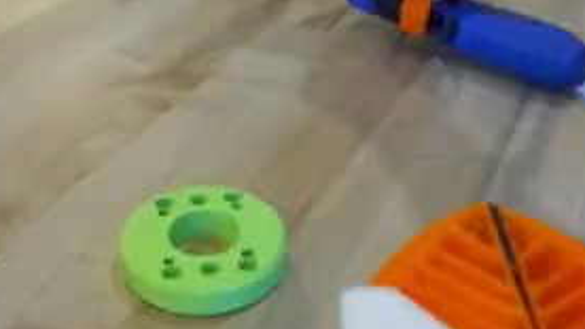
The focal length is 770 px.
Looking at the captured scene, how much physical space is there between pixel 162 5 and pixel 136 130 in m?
0.21

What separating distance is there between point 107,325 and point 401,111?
0.916ft

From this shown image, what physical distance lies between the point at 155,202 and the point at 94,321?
79 mm

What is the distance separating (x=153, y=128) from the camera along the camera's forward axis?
0.54 meters

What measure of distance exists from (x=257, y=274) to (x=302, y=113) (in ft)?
0.63

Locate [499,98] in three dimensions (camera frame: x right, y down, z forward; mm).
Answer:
(158, -50, 589)

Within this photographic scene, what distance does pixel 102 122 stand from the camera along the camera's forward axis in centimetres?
54.0

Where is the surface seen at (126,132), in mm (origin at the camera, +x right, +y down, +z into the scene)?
(-113, -21, 529)

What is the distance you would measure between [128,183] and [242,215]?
9.3cm

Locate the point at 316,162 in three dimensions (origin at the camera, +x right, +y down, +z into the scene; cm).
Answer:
(1.6, -0.1, 51.0)

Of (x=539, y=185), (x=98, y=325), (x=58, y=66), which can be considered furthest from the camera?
(x=58, y=66)

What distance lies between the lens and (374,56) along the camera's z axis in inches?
25.18

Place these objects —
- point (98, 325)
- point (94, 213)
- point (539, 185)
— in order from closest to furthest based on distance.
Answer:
point (98, 325), point (94, 213), point (539, 185)

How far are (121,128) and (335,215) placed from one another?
0.551ft

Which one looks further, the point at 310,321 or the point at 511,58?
the point at 511,58

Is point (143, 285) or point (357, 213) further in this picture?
point (357, 213)

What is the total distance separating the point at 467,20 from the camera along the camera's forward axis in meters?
0.62

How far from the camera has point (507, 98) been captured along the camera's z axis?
1.935 ft

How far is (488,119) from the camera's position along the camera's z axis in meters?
0.56

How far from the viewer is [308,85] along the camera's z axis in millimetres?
595

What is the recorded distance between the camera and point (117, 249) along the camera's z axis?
0.43 meters

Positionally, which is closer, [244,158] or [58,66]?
[244,158]

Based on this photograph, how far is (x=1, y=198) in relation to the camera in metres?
0.47
